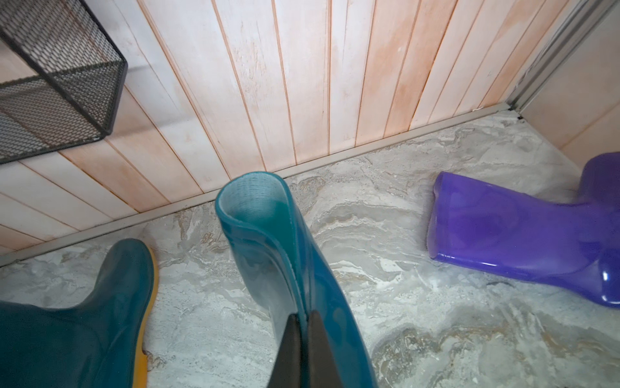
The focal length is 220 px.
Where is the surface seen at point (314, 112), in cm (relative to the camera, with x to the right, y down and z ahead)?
(1.7, -14.0, 38.0)

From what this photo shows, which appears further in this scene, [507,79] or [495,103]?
[495,103]

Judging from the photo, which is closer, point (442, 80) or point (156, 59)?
point (156, 59)

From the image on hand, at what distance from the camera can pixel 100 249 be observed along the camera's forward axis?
0.397 metres

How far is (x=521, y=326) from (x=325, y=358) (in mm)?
400

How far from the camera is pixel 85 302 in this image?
11.16 inches

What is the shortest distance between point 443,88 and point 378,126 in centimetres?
14.0

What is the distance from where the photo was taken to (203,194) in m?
0.434

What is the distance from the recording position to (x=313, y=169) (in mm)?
446

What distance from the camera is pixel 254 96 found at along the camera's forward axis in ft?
1.062

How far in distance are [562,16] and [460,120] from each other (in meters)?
0.203

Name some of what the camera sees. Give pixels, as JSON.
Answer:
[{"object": "standing teal boot", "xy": [318, 268]}]

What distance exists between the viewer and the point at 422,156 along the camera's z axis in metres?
0.444

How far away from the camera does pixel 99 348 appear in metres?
0.255

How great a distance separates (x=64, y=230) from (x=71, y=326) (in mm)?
245

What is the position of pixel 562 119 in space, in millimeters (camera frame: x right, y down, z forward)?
(552, -159, 463)

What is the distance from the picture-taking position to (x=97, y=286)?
1.007ft

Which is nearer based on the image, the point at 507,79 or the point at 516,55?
the point at 516,55
